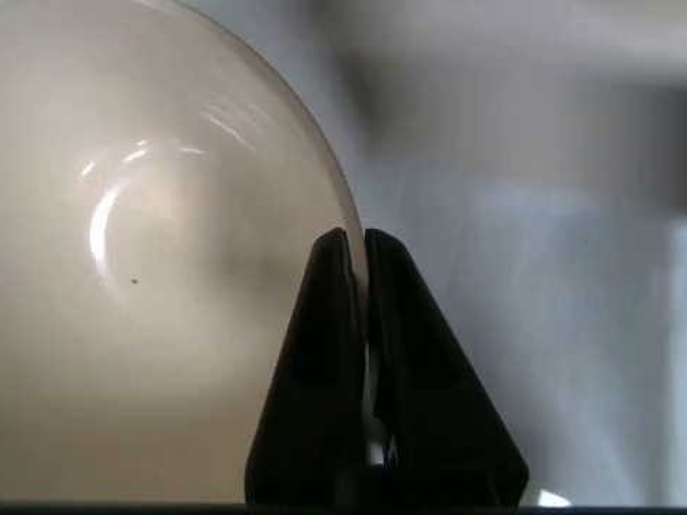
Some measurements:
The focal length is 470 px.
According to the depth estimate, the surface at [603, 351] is 597 mm from the camera.
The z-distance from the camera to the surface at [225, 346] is 166 mm.
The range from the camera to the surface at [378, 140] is 557 mm.
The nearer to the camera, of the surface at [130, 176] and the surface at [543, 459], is the surface at [130, 176].
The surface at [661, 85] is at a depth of 496 mm.
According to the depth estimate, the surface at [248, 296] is 163 mm from the camera.
